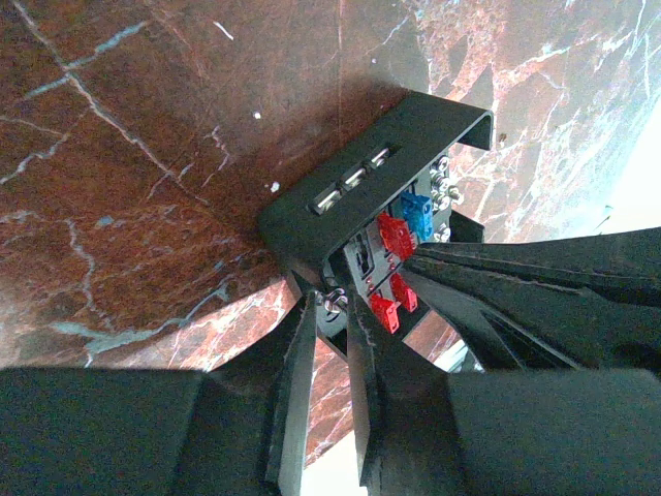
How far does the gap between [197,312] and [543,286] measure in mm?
104

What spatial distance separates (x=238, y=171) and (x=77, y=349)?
0.220 ft

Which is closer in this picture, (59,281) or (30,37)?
(30,37)

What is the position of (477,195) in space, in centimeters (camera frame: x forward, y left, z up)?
(24.6, -8.9, 3.3)

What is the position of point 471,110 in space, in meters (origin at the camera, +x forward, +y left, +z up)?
(0.140, -0.049, 0.048)

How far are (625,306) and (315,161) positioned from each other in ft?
0.319

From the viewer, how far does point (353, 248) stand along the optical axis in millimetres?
135

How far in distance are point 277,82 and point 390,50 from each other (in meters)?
0.049

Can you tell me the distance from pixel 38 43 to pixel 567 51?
0.879 ft

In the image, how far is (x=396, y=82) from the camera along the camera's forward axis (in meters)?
0.149

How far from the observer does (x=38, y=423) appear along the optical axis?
0.107ft

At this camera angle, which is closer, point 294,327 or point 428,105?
point 294,327

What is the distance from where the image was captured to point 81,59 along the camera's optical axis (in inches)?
3.20

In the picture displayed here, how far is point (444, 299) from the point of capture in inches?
4.82

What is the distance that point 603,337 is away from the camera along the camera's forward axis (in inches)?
3.05

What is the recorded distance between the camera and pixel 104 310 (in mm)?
111

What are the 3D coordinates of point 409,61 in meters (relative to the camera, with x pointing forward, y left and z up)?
(0.149, -0.029, 0.069)

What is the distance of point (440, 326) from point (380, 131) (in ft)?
0.672

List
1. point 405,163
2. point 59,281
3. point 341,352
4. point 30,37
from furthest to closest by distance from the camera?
1. point 341,352
2. point 405,163
3. point 59,281
4. point 30,37

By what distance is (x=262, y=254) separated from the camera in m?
0.143

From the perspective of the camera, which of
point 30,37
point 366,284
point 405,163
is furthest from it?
point 366,284

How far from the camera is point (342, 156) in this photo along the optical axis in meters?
0.141

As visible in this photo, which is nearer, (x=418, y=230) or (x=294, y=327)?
(x=294, y=327)
